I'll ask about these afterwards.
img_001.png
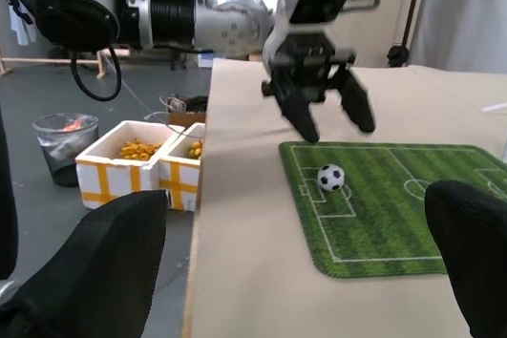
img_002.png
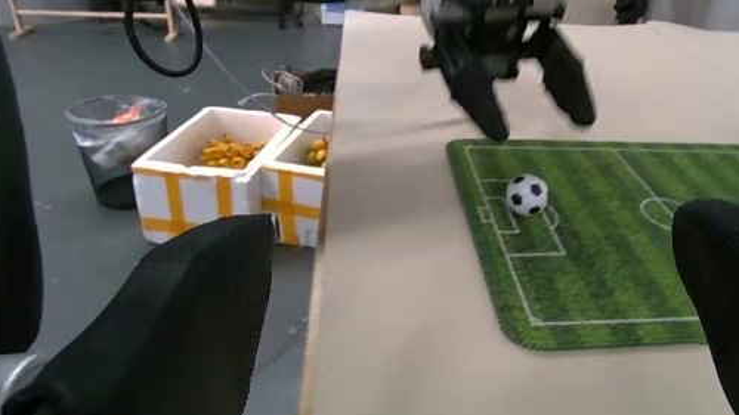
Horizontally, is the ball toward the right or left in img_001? right
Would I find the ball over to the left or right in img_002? right
